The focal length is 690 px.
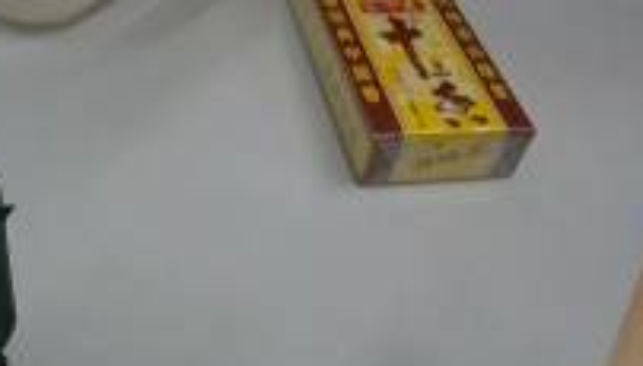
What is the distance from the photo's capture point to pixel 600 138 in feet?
0.91

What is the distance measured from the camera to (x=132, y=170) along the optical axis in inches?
8.60

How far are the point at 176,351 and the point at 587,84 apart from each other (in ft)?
0.69

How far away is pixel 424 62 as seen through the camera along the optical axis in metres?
0.25

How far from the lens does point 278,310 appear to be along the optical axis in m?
0.20

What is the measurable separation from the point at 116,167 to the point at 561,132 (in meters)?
0.17

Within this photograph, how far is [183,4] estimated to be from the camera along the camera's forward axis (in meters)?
0.28

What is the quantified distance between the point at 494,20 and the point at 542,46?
0.079 feet

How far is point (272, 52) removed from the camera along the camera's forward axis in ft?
0.90

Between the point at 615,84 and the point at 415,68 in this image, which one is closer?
the point at 415,68

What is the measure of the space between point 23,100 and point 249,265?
0.10 m

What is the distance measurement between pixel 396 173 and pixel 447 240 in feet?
0.09

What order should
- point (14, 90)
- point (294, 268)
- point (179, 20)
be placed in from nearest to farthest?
point (294, 268) < point (14, 90) < point (179, 20)

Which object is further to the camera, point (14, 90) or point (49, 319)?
point (14, 90)

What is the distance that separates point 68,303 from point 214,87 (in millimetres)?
102

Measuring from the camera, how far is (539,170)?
0.26 meters

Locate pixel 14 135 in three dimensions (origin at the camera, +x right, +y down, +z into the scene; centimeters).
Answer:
(-10.1, -1.6, 21.9)

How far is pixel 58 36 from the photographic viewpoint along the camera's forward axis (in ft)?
0.84

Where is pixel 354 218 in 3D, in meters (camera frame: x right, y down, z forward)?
(0.010, 0.011, 0.224)

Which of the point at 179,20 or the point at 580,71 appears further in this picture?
the point at 580,71

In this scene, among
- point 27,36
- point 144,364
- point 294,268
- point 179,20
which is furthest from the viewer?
point 179,20

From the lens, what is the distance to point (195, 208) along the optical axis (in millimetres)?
214

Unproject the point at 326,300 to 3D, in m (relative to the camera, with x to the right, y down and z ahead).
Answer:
(0.001, 0.034, 0.200)
